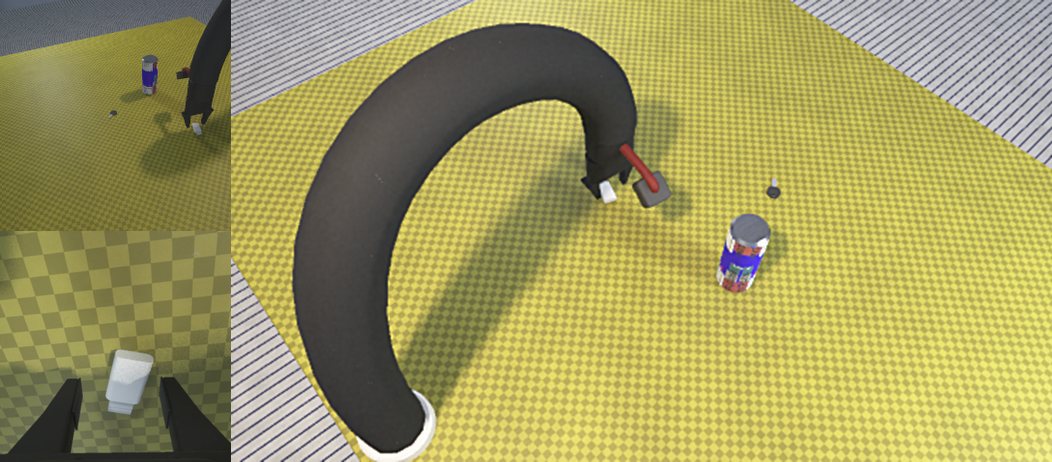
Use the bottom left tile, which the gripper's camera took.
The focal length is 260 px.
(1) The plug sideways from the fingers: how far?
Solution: Right: 0.004 meters
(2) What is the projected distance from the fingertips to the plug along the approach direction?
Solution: 0.006 meters
